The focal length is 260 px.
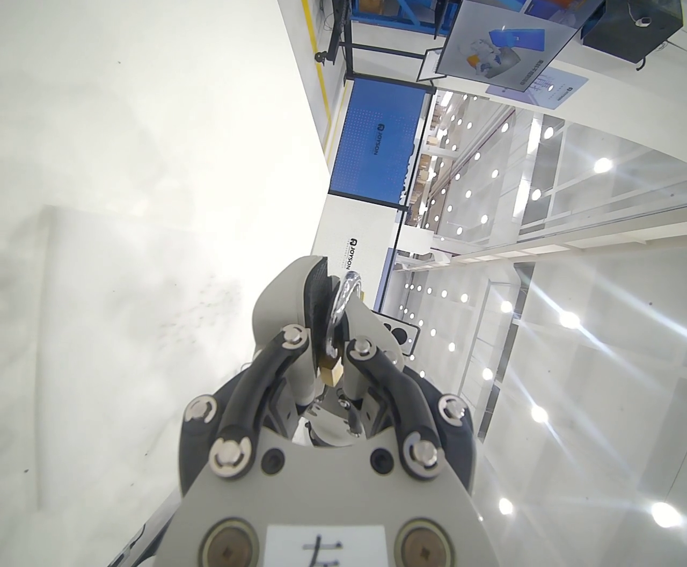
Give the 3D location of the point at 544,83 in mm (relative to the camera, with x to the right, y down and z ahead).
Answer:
(2046, -1938, 2272)

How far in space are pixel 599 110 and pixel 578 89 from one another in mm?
410

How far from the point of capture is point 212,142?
0.218m

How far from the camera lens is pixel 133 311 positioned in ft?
0.606

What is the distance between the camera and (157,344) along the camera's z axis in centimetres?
21.9

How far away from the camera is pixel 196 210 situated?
0.223 m

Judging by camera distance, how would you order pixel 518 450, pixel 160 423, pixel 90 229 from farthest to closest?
pixel 518 450 > pixel 160 423 > pixel 90 229

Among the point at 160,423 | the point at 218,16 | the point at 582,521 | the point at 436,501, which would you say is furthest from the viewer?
the point at 582,521

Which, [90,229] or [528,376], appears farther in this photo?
[528,376]

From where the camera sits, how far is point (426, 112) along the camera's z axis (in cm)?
297.8

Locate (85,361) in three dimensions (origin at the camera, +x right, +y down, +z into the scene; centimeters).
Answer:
(-16.1, 5.1, 15.7)

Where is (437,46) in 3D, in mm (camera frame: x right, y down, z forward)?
(1003, -2284, 2324)

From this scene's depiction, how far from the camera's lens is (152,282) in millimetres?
196

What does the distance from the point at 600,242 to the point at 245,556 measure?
16.055 feet

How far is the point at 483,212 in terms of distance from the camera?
5.089 metres

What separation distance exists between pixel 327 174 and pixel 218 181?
46.9cm

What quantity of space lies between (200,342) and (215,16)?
0.296m

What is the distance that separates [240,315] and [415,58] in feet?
10.943

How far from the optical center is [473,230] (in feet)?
17.548

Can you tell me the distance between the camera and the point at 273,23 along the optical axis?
24.6 centimetres

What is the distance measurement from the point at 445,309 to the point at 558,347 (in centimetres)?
256.3

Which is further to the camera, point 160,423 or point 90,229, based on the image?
point 160,423

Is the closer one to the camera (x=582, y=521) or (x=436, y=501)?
(x=436, y=501)
